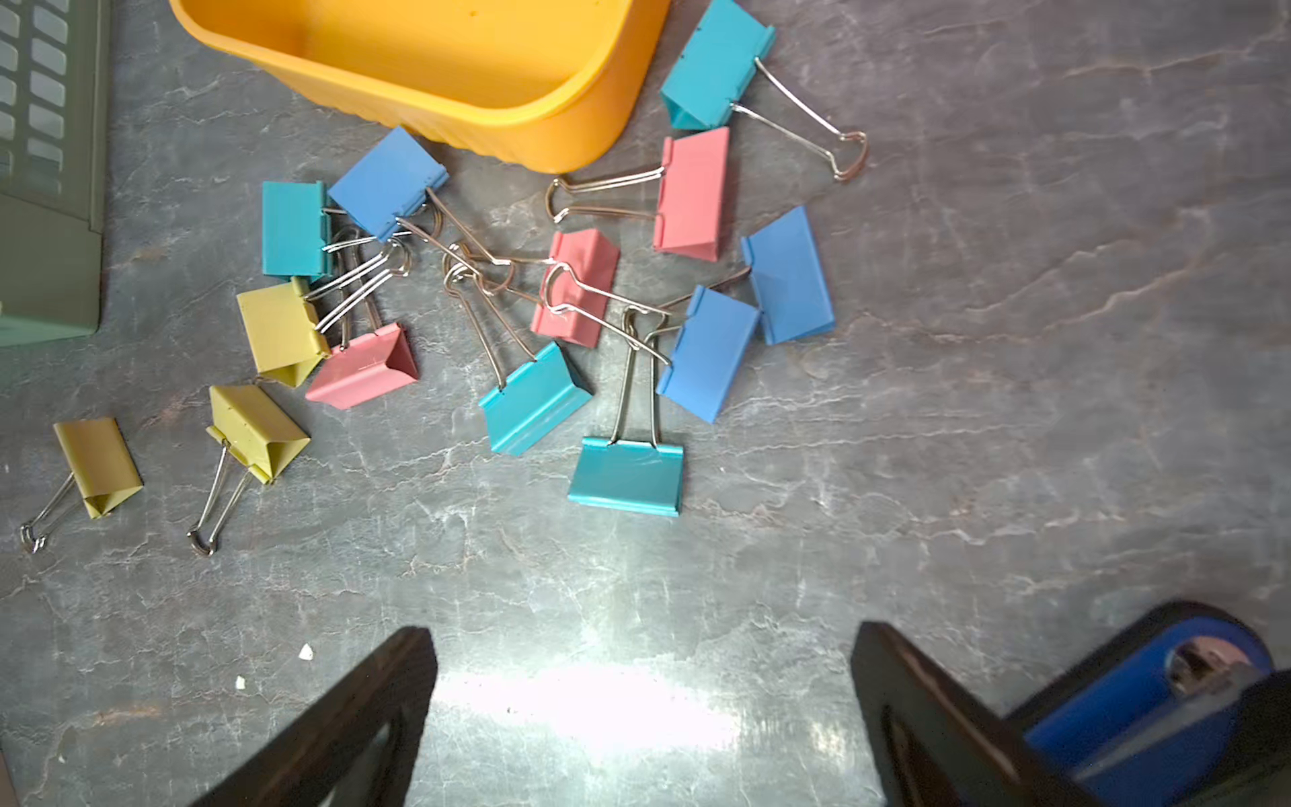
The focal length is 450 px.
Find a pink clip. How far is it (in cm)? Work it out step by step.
Position in the image: (365, 371)
Opposite edges: (348, 347), (369, 400)
Size in the image = √((369 - 348)² + (400 - 347)²) = 57 px
Actual size ≈ 3.2 cm
Distance = focal length · actual size / size in the image = 450 · 3.2 / 57 = 25.3 cm
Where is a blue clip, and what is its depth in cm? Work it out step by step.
Position in the image: (378, 191)
Opposite edges: (354, 219), (424, 149)
Size in the image = √((424 - 354)² + (219 - 149)²) = 99 px
Actual size ≈ 5.2 cm
Distance = focal length · actual size / size in the image = 450 · 5.2 / 99 = 23.6 cm
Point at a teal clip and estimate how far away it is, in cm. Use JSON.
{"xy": [625, 475], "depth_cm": 21.7}
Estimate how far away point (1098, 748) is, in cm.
17.2
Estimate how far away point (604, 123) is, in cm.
22.2
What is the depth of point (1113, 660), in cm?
18.1
